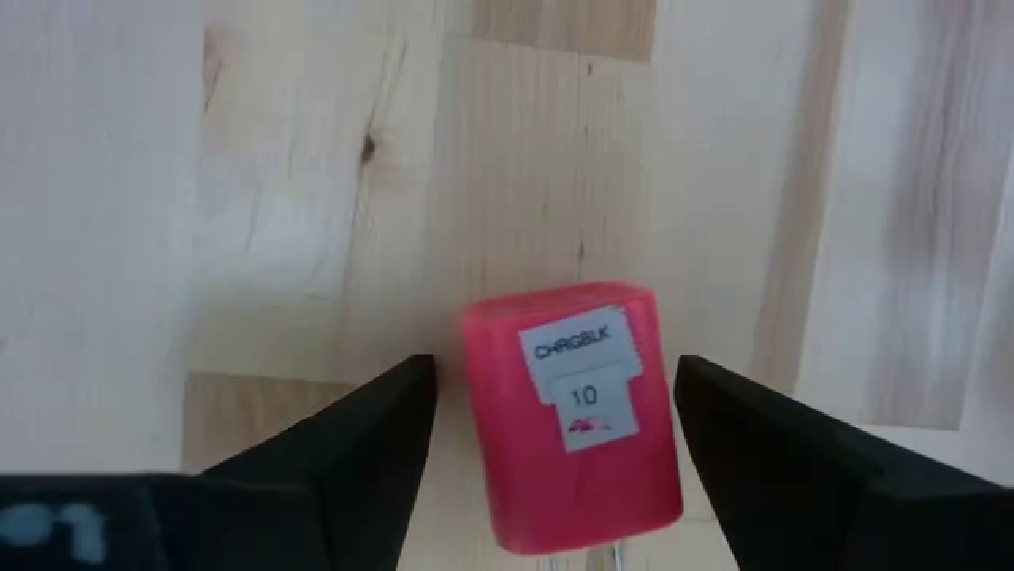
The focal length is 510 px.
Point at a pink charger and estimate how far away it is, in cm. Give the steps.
Pixel: (564, 371)
Edge pixels: (479, 432), (670, 402)
Size in the image = √((670 − 479)² + (432 − 402)²) = 193 px
Real size ≈ 2.9 cm
Distance from the camera = focal length × real size / size in the image = 510 × 2.9 / 193 = 7.7 cm
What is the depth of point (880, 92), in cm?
10.9
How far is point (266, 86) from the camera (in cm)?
9.8
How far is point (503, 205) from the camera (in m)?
0.104
